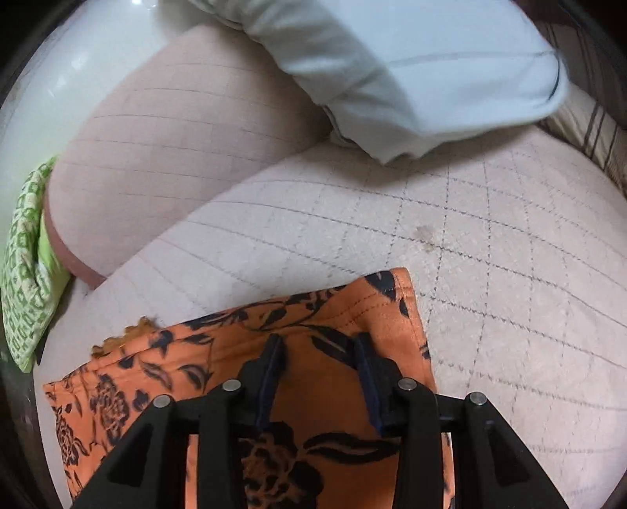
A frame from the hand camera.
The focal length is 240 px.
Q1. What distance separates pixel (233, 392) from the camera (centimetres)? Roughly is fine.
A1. ~7 cm

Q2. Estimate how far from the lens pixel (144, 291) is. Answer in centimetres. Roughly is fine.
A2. ~22 cm

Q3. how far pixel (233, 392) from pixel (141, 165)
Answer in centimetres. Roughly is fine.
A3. ~30 cm

